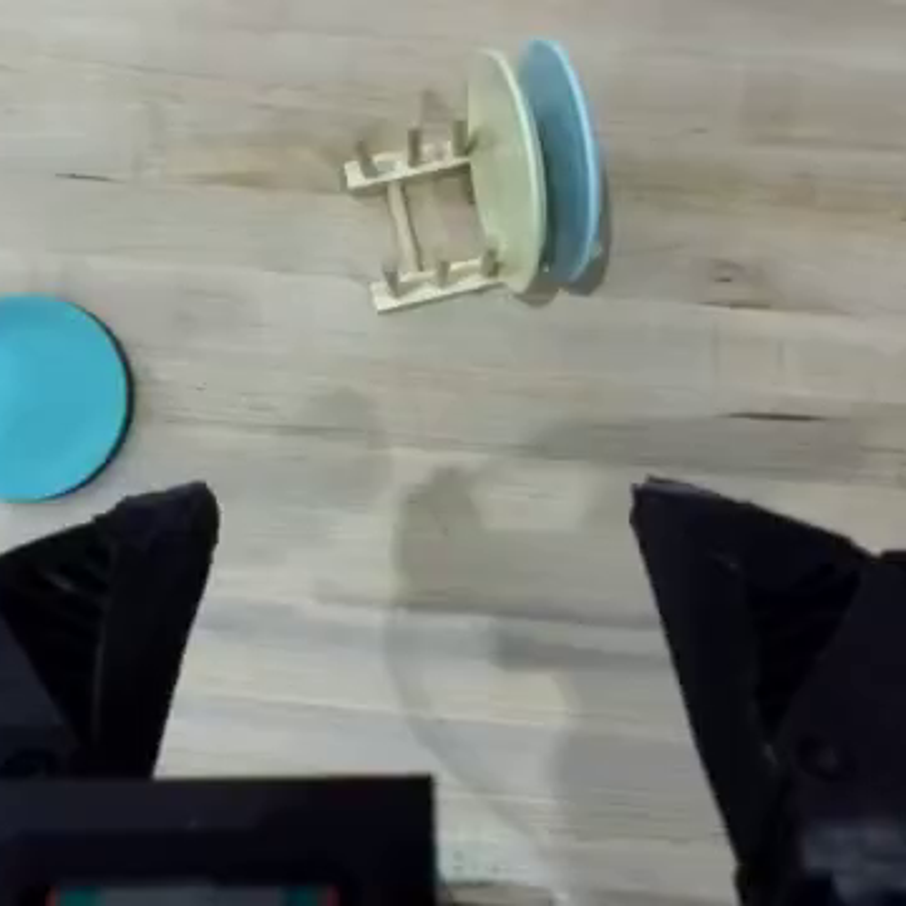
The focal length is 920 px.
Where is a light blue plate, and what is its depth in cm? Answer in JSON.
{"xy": [23, 391], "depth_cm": 51.3}
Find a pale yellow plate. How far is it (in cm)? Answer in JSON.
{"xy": [517, 217], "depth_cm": 43.6}
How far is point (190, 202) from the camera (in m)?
0.518
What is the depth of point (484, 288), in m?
0.498
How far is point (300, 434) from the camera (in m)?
0.510
